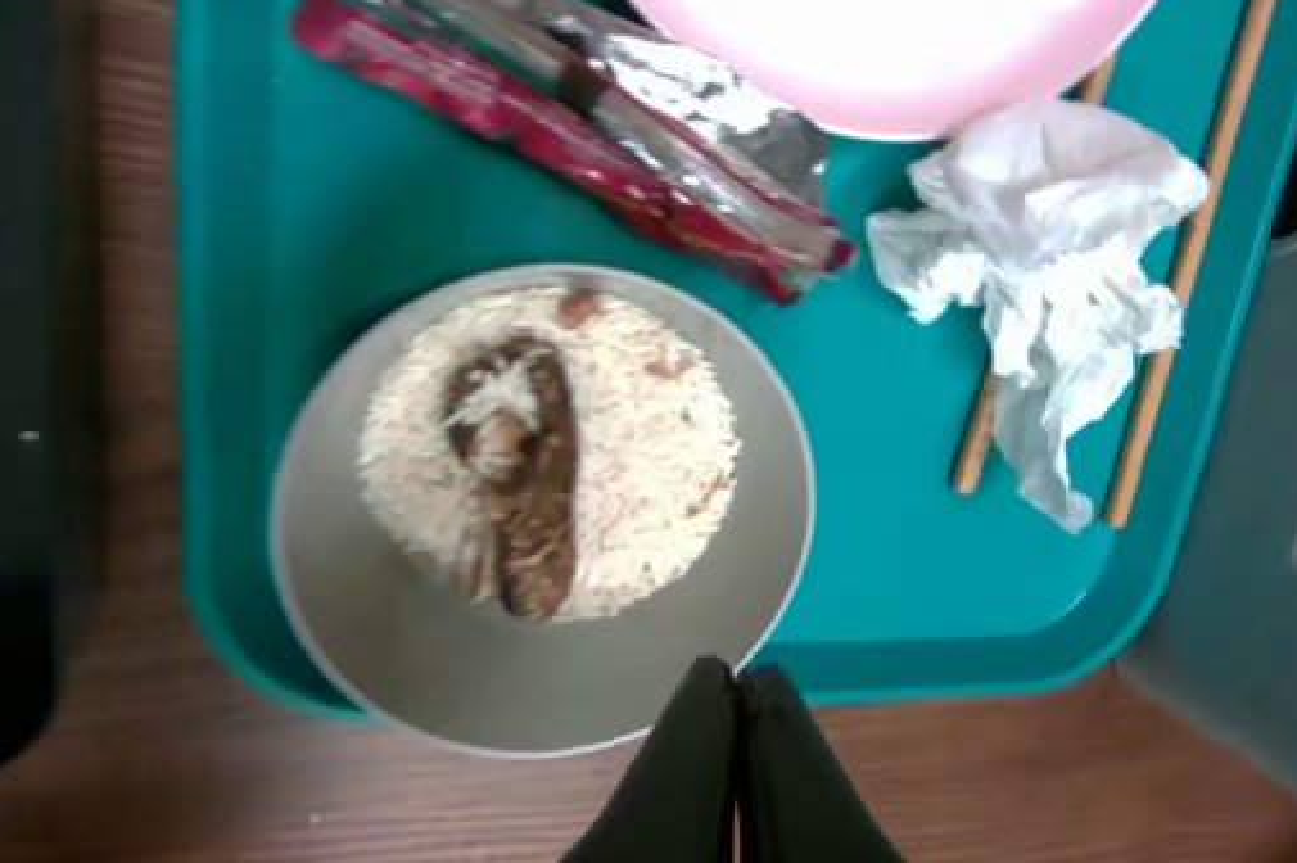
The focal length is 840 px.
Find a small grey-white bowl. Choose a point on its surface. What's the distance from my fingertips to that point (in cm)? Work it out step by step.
Where the fingertips would meet: pixel (731, 698), depth ~ 9.5 cm
Small grey-white bowl: pixel (517, 687), depth ~ 21.3 cm
Forward = object depth - fingertip depth = 21.3 - 9.5 = 11.8 cm
Right of the fingertips ~ -5.6 cm
Down from the fingertips ~ 3.9 cm
Straight-line distance = sqrt(forward**2 + right**2 + down**2) = sqrt(11.8**2 + (-5.6)**2 + 3.9**2) = 13.6 cm
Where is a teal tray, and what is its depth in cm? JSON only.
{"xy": [353, 206], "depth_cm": 20.0}
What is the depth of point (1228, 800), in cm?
36.6
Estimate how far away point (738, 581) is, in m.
0.223
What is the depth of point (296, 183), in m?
0.196
